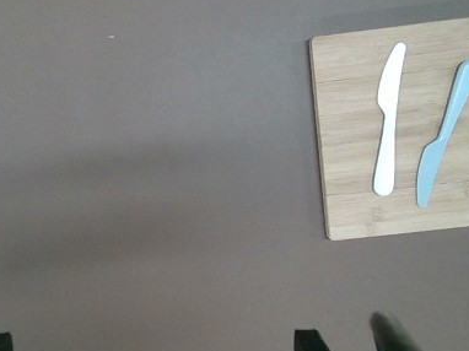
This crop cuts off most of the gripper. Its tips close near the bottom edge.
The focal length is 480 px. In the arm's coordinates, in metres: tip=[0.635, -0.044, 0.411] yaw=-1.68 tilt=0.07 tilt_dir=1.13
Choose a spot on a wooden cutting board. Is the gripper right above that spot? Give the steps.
Wooden cutting board: pixel (354, 114)
Spot straight below the gripper: (193, 182)
Error right in the image ≈ 0.185 m
Error up in the image ≈ 0.081 m
Image right, in the arm's axes = (cos(yaw), sin(yaw)) = (cos(-1.68), sin(-1.68)) = (-0.109, -0.994)
Image up, in the arm's axes = (-sin(yaw), cos(yaw)) = (0.994, -0.109)
Move = error right * image right + error up * image up = 0.185 * (-0.109, -0.994) + 0.081 * (0.994, -0.109) = (0.060, -0.193) m
Target = tip + move = (0.635, -0.044) + (0.060, -0.193) = (0.695, -0.237) m
Distance to move = sqrt(0.060^2 + (-0.193)^2) = 0.202 m
Lined up (within 0.02 m)? 0.202 >= 0.02, so no
